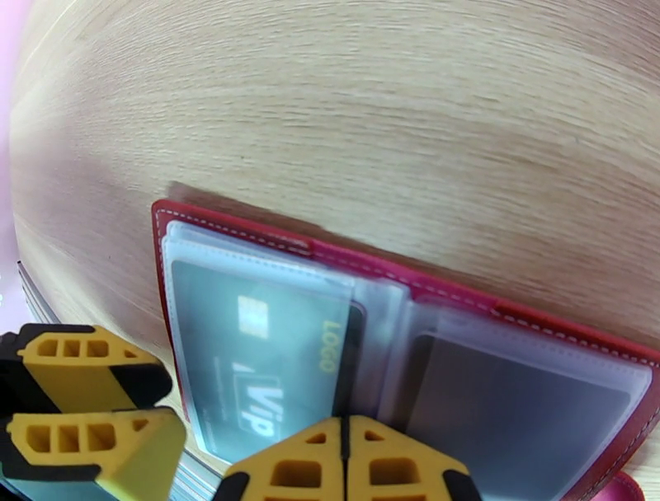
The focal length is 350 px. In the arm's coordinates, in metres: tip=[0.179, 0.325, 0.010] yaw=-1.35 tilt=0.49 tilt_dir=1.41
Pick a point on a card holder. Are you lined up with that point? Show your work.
Card holder: at (541, 400)
Spot straight below the gripper: (359, 418)
Error right in the picture ≈ 0.046 m
Error up in the picture ≈ 0.024 m
Picture right, in the arm's axes = (cos(yaw), sin(yaw)) = (cos(-1.35), sin(-1.35)) = (0.219, -0.976)
Picture up, in the arm's axes = (-sin(yaw), cos(yaw)) = (0.976, 0.219)
Move = error right × picture right + error up × picture up = 0.046 × (0.219, -0.976) + 0.024 × (0.976, 0.219) = (0.033, -0.040) m
Target = tip + move = (0.179, 0.325) + (0.033, -0.040) = (0.212, 0.285) m
Length of the move = √(0.033² + (-0.040)²) = 0.052 m
Lined up (within 0.02 m)? 0.052 ≥ 0.02, so no
